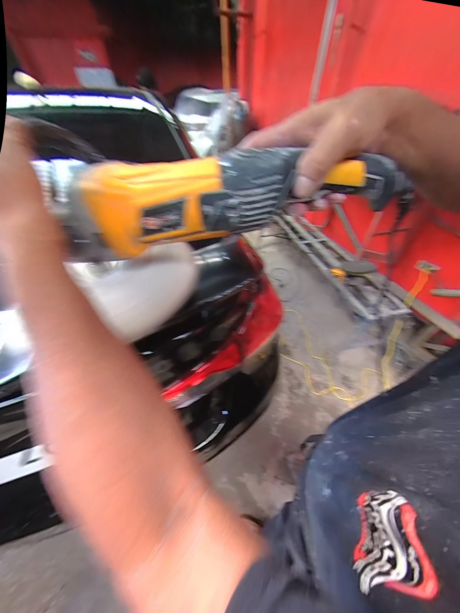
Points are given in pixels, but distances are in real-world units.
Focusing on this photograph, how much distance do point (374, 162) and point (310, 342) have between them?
1.59 m

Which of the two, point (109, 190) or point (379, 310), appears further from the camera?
point (379, 310)

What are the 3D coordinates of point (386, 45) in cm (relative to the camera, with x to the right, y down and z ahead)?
(13.4, -22.3, 18.1)

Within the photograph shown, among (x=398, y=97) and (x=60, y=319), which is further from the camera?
(x=398, y=97)

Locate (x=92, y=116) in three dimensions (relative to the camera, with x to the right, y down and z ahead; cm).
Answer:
(-48.5, -66.8, 74.4)

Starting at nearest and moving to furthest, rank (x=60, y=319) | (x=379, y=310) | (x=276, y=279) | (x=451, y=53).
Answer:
(x=60, y=319), (x=451, y=53), (x=379, y=310), (x=276, y=279)

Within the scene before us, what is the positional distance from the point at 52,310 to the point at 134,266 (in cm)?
15.3

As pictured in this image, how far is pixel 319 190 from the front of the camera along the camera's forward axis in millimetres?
217

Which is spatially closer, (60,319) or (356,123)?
(60,319)

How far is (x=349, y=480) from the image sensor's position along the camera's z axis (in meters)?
0.24

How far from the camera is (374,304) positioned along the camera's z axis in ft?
4.21

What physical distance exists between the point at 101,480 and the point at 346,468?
27.2 cm

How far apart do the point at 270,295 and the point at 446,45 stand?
1.774ft

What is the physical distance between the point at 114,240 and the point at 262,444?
1298 mm

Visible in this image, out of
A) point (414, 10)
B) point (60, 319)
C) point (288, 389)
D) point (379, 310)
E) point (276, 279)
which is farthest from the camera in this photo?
point (276, 279)

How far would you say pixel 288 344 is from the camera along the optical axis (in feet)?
5.36

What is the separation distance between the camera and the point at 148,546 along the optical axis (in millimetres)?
114

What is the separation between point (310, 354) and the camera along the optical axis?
1.58m

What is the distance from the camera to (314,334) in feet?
5.55

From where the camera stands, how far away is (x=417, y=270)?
174.7 centimetres

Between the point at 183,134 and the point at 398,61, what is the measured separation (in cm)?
92.4

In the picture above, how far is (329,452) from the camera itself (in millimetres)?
308

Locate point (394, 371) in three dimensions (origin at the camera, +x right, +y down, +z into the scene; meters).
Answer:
(1.127, 0.448, 1.449)
